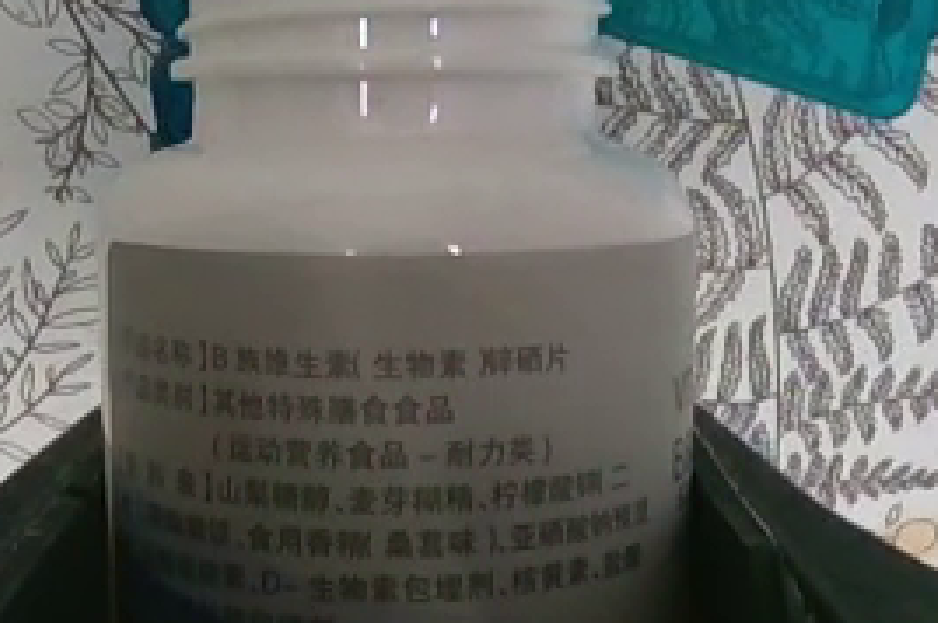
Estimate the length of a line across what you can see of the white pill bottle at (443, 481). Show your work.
Actual span: about 4.6 cm
Edge pixels: (110, 481), (687, 481)
Span in pixels = 687 - 110 = 577 px
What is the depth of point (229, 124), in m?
0.107
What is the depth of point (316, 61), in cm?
10.2
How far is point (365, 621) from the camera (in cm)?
9.7
